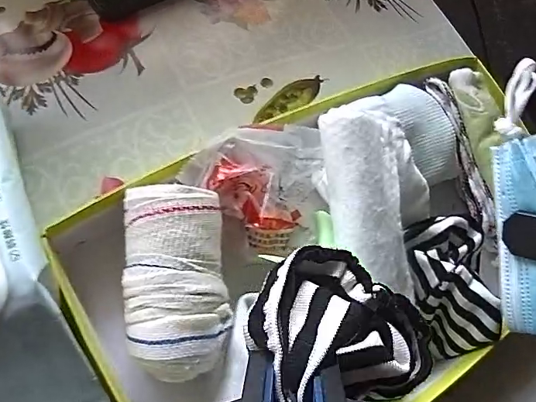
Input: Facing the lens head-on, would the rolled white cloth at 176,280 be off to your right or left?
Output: right
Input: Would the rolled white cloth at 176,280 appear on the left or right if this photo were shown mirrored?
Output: right
